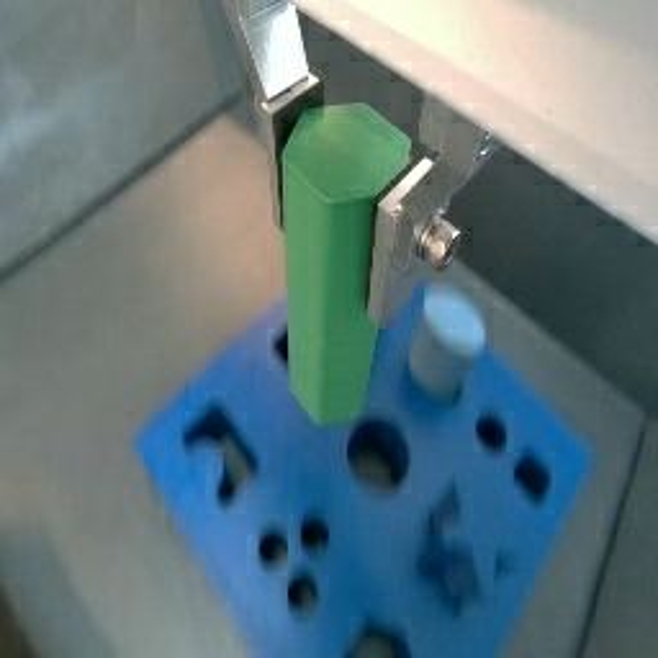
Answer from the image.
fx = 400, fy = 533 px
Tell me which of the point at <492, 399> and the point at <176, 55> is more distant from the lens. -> point at <176, 55>
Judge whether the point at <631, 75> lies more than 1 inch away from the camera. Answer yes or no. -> yes
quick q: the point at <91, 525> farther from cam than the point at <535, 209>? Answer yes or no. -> no
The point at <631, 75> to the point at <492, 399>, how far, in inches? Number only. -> 10.2
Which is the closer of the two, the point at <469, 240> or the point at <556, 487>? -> point at <556, 487>
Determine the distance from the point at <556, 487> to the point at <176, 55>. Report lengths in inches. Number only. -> 19.6
